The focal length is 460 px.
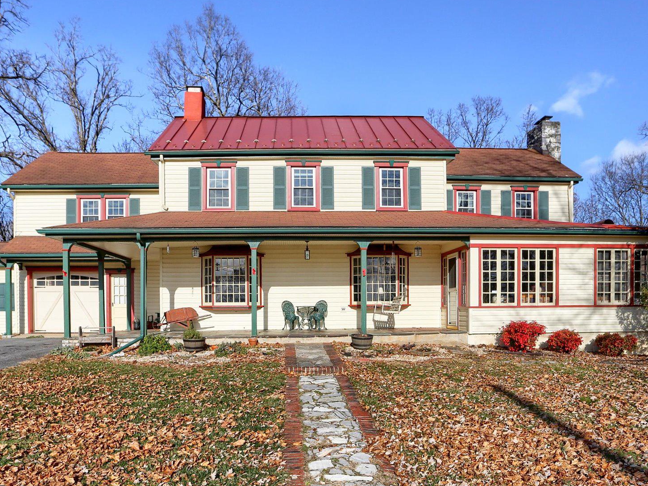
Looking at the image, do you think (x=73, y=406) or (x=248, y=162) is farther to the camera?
(x=248, y=162)

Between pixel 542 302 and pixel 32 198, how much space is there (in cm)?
1719

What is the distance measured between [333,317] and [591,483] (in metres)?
10.0

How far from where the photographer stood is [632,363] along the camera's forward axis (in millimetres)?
10583

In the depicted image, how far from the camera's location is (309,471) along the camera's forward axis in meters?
4.70

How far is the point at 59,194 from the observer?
54.0 ft

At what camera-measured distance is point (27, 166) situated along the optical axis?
57.2 feet

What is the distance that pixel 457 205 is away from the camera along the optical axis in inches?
668

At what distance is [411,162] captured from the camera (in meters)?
14.4

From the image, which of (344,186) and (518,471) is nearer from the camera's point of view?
(518,471)

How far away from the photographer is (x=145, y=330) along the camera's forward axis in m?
12.3

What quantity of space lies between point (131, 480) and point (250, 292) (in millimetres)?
9535

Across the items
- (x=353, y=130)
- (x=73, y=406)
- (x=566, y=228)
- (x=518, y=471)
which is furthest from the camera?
(x=353, y=130)

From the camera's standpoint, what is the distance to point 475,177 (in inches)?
657

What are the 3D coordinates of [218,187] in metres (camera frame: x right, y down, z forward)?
(-3.27, -1.71, 14.23)

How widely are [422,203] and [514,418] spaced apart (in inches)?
351

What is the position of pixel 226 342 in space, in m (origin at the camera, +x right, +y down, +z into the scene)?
(-2.61, 2.65, 12.27)

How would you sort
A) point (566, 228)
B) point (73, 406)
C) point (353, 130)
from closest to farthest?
point (73, 406), point (566, 228), point (353, 130)

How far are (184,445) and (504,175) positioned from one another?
1495 centimetres

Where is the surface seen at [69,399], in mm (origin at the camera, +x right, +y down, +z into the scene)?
(-4046, 2480, 7262)

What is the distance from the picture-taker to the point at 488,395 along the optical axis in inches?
288

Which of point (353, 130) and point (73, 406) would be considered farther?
point (353, 130)

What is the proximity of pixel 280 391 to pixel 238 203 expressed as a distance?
7760 mm
